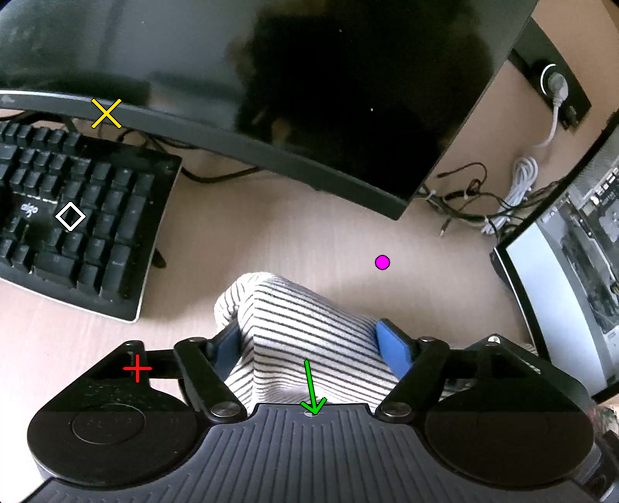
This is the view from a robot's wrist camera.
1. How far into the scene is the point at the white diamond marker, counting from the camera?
approx. 5.9 inches
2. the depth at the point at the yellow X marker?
approx. 5.6 inches
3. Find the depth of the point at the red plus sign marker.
approx. 2.9 inches
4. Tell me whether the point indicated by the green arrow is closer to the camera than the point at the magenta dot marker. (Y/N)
Y
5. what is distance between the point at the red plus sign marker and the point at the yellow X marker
approx. 6.7 inches
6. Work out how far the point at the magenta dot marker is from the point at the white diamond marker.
approx. 12.1 inches
